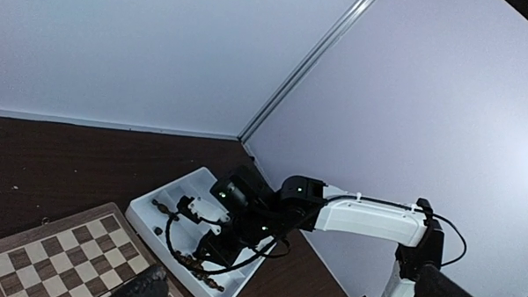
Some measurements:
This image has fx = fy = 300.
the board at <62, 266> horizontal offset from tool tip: 34.6 centimetres to the left
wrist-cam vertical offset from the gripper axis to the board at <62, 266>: 23.2 centimetres down
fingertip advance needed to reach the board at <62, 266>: 14.6 centimetres
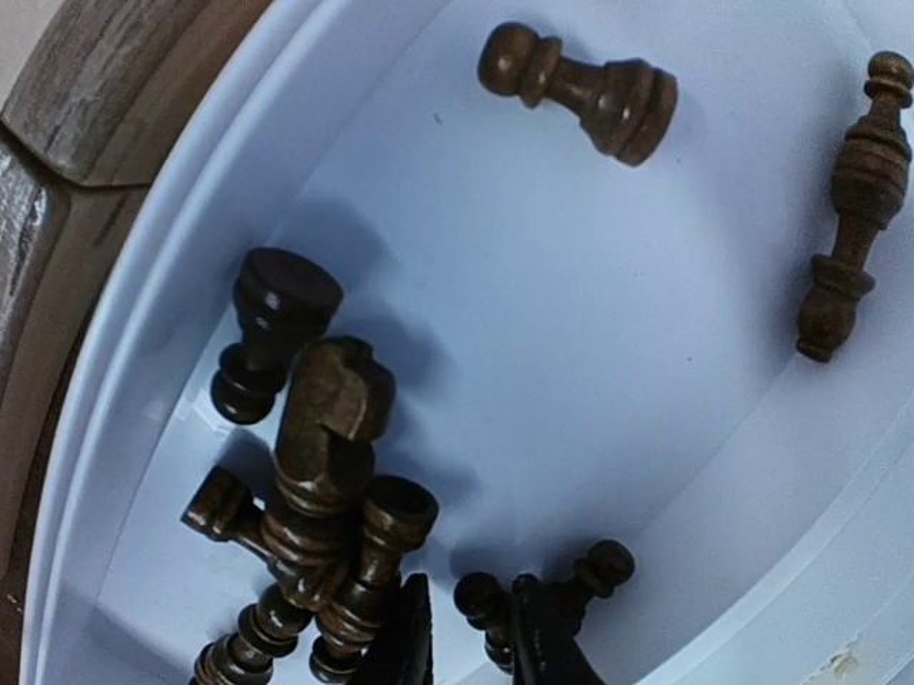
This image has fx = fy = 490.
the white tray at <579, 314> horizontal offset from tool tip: 1.8 centimetres to the right
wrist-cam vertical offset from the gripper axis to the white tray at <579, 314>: 5.8 centimetres up
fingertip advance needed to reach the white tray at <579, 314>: 1.5 centimetres
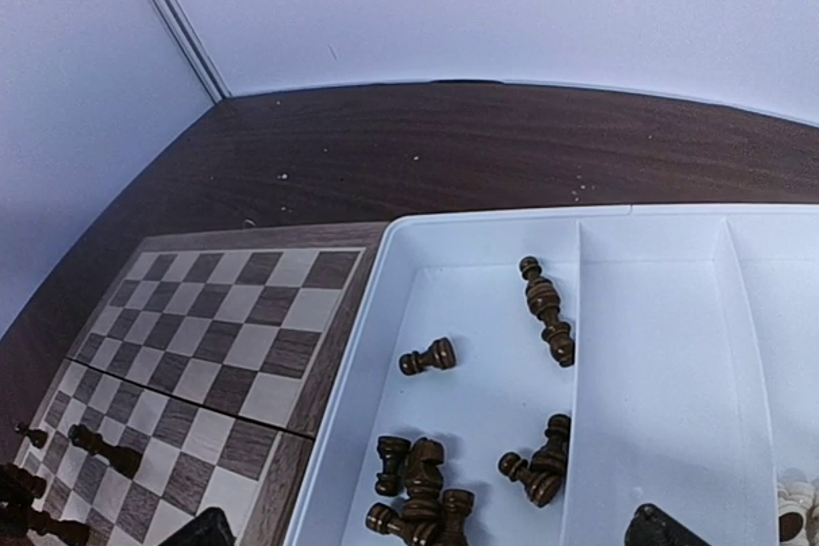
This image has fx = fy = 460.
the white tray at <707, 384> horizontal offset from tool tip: 12.9 centimetres to the right
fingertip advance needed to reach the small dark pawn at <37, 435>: 12.8 centimetres
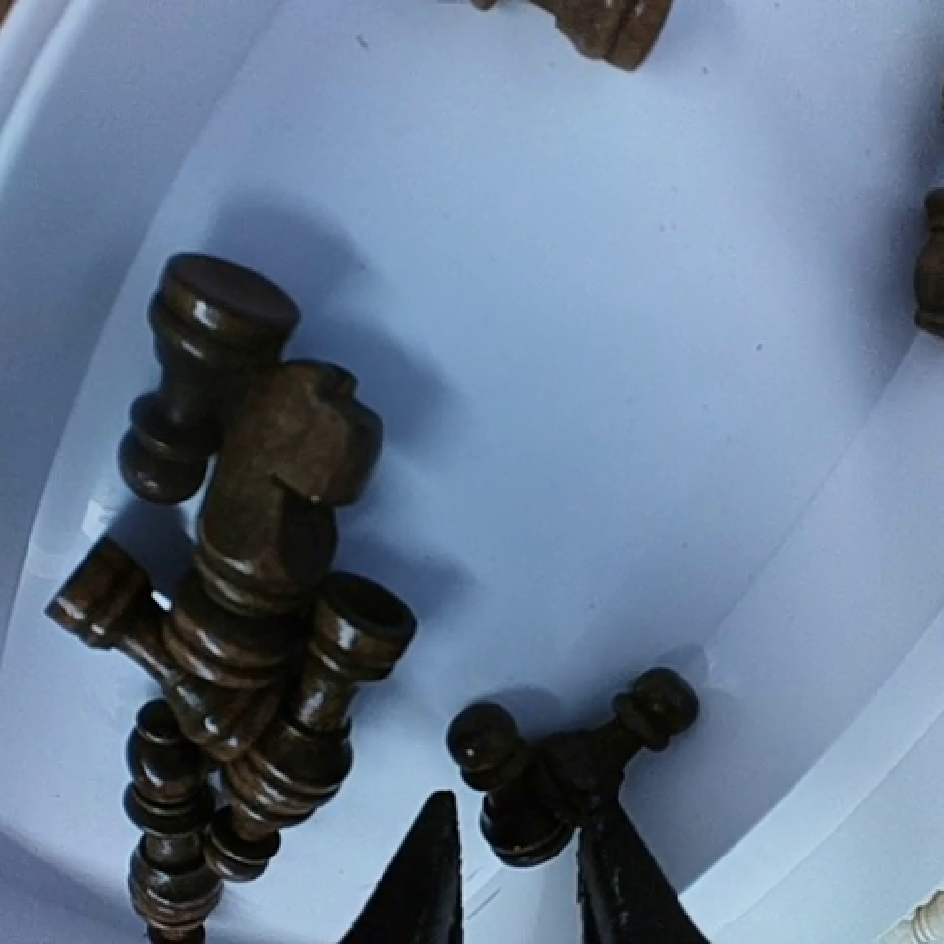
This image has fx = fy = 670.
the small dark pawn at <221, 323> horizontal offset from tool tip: 3.0 centimetres to the left
